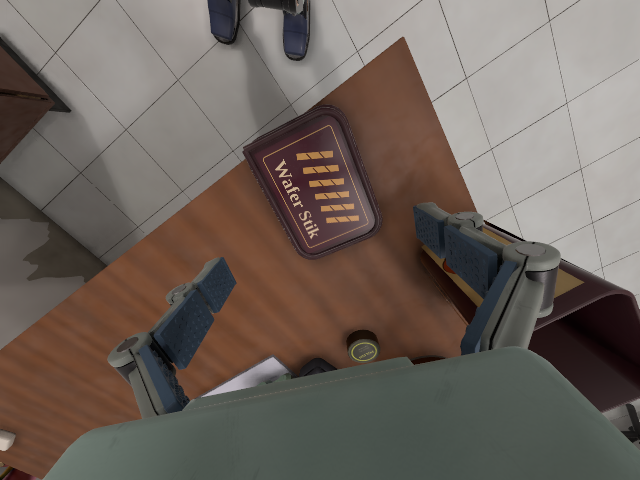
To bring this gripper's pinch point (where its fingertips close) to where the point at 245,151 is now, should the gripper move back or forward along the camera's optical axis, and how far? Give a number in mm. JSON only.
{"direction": "forward", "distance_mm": 87}

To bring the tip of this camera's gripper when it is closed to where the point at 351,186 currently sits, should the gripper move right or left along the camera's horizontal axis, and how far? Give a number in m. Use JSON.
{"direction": "right", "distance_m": 0.038}

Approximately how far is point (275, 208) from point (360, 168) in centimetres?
11.0

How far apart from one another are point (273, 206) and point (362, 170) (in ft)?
0.370

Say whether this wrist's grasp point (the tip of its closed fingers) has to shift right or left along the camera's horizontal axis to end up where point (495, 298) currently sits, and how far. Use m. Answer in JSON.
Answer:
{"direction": "right", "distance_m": 0.055}

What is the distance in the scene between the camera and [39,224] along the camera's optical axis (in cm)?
105.0

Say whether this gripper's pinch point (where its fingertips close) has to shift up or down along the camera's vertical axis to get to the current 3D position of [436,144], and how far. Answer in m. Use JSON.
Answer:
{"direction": "up", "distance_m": 0.118}

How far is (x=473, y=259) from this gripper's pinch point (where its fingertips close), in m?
0.097

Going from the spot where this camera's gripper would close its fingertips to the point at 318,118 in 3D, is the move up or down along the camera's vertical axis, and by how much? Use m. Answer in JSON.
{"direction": "up", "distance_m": 0.134}

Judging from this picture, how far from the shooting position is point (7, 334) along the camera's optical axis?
2.646 feet

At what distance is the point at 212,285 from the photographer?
0.151m

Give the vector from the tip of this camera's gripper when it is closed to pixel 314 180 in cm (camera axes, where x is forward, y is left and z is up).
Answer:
(10.4, 0.6, 7.5)

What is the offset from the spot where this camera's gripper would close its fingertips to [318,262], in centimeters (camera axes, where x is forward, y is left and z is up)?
(16.8, 0.1, -2.7)

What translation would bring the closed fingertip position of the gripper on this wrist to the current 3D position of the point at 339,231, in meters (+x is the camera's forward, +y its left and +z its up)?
(0.130, -0.026, 0.016)

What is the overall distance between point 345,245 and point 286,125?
15.6 centimetres

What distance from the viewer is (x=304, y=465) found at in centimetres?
3.4

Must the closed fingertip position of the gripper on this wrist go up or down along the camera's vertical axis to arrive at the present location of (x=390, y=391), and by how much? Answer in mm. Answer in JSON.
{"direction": "down", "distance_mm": 20}

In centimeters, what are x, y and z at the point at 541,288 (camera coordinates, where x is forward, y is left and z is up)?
(8.0, -7.5, -1.7)

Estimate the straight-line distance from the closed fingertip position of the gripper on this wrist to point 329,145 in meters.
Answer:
0.141

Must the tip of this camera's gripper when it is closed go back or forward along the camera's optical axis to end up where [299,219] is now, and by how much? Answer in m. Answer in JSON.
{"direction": "forward", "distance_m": 0.123}
